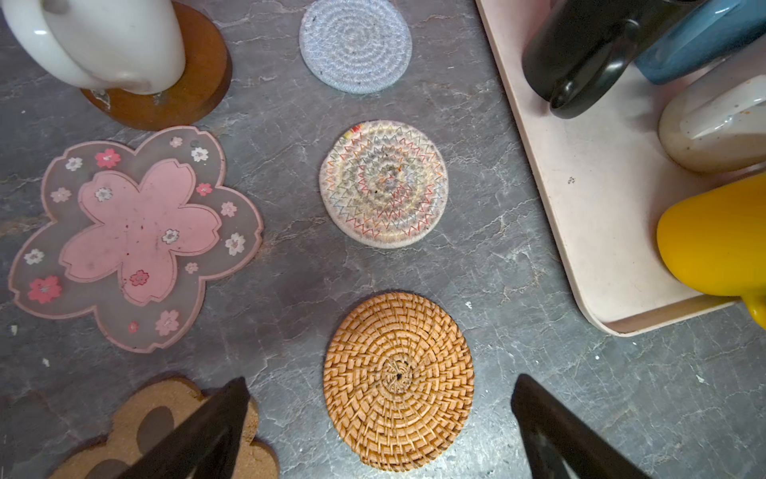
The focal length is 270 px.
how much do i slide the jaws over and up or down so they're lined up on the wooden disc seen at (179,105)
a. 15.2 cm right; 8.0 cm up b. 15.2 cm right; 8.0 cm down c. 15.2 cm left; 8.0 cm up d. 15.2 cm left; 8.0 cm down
c
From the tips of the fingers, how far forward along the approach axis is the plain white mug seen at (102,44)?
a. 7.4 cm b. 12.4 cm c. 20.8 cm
b
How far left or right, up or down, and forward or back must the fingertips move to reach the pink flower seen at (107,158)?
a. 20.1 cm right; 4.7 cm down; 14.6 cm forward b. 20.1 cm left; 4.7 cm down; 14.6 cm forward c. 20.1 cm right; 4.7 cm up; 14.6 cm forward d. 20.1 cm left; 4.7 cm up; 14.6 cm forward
d
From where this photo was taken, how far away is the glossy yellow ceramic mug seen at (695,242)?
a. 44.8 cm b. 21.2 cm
b
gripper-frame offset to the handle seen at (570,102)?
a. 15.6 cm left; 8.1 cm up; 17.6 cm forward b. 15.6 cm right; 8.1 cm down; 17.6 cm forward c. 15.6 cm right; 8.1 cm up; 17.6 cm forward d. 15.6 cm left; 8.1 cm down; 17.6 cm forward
c
